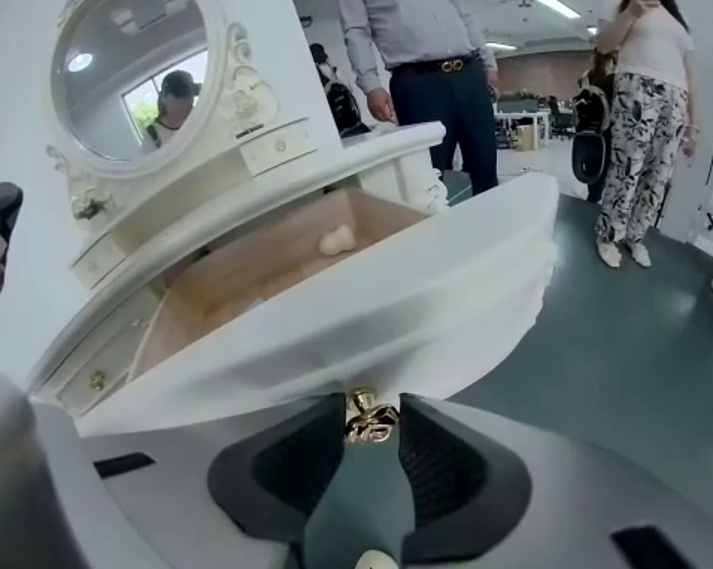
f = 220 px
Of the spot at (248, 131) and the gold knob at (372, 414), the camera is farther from the spot at (248, 131).
